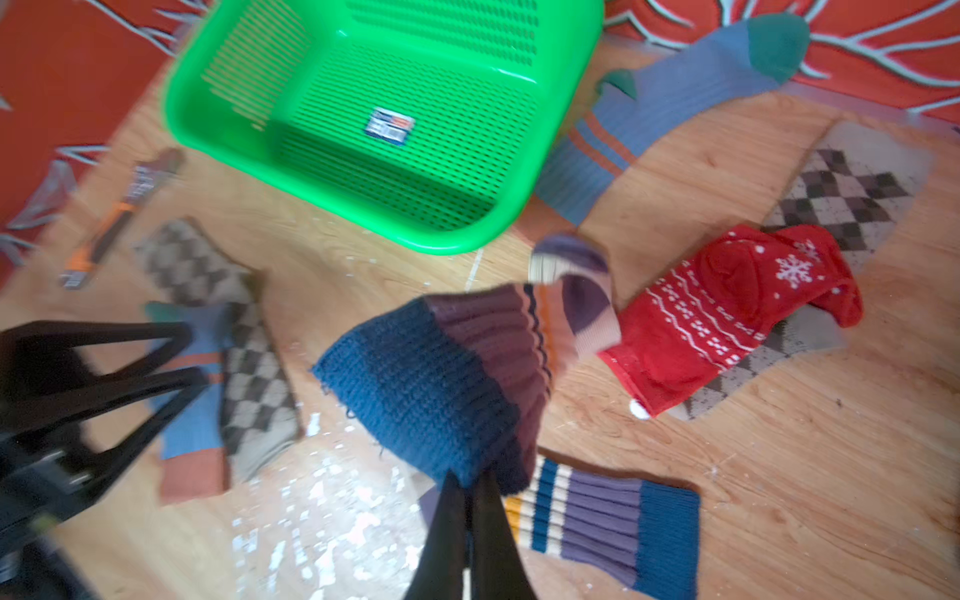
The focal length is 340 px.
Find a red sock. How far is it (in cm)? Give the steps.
Position in the image: (705, 315)
Endpoints: (606, 362), (840, 254)
Apparent size = √((840 - 606)² + (362 - 254)²) = 258 px
Physical size ≈ 20.6 cm
Distance from the camera = focal length · physical size / apparent size = 340 · 20.6 / 258 = 27.1 cm
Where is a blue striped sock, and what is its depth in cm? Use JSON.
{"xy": [748, 57], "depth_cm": 33.2}
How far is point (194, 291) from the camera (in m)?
0.388
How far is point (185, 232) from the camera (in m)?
0.411
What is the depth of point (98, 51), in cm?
47.5
